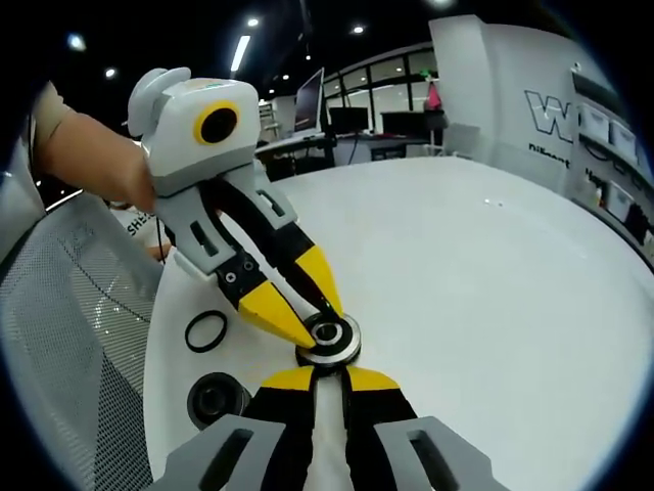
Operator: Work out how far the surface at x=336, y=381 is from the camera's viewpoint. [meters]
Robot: Maybe 0.12 m.
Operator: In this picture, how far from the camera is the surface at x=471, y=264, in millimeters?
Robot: The depth is 197 mm.
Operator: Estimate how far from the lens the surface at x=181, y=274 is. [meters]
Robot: 0.24 m from the camera.
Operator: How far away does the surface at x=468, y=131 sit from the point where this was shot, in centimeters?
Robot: 153 cm from the camera.
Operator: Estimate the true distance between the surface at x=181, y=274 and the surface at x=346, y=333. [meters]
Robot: Roughly 0.24 m.
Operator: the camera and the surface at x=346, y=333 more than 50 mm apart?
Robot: yes
